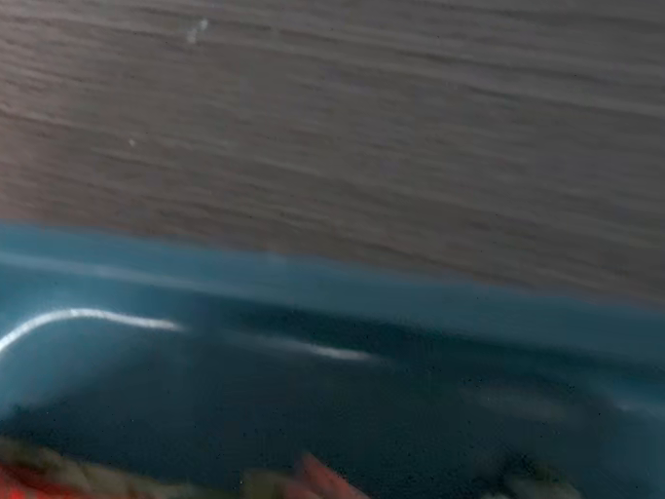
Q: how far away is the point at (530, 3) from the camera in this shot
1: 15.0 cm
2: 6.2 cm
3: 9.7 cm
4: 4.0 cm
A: 1
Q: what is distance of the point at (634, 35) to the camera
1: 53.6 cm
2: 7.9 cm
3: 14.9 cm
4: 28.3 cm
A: 3
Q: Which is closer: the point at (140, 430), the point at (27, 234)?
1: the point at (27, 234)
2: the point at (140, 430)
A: 1
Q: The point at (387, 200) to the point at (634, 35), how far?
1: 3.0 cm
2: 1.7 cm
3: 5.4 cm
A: 3
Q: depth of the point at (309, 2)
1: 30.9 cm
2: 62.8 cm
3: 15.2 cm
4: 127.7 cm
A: 3
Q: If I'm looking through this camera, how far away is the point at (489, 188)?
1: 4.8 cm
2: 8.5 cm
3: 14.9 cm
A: 3
